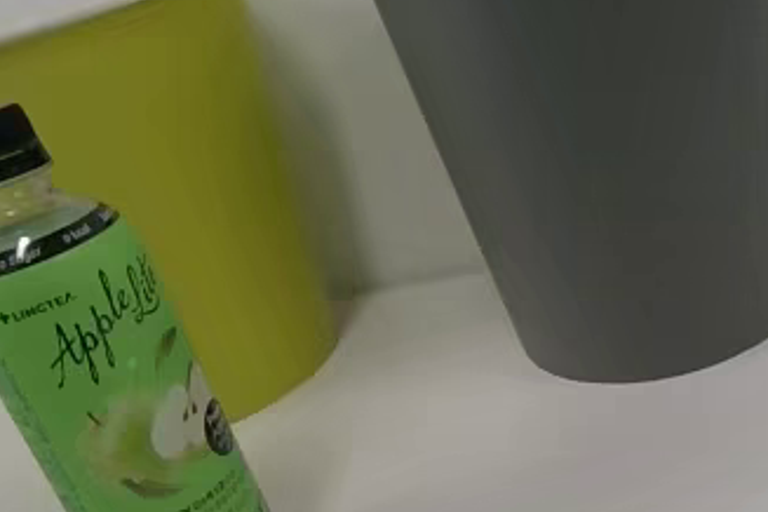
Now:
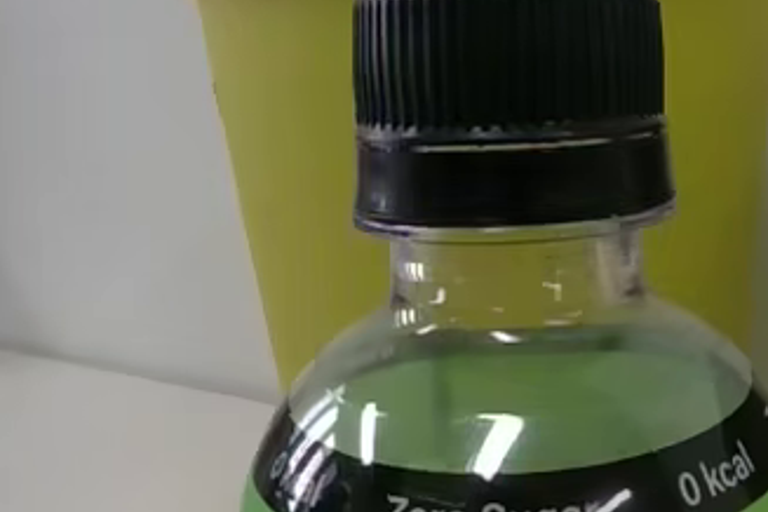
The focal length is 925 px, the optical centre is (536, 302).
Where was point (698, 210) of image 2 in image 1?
[223, 130]
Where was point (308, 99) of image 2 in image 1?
out of view
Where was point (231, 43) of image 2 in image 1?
out of view
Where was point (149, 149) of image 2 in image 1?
out of view
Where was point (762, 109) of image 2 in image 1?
[247, 61]
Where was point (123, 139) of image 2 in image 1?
out of view
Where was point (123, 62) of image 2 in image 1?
out of view
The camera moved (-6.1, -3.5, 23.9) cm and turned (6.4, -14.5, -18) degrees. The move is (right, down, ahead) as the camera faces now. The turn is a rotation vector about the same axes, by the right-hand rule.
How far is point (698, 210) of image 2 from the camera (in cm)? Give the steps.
Match in image 1: (223, 130)
Lens distortion: small
With the camera's turn undone = (223, 130) rotated by (-6.4, 14.5, 18) degrees = (516, 192)
Shift in x = 516 - 698 = -182 px
Pixels from centre = 516 - 536 = -20 px
Depth = (focal length * move right - pixels from centre * move ahead) / shift = (925 * (-6.1) - (-20) * 23.9) / (-182) = (-5642.5 - (-478)) / (-182) = -5164.5 / (-182) = 28.4 cm
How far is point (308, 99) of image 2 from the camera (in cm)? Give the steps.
Match in image 1: out of view, so can't triangulate
Estimated depth: about 25.7 cm
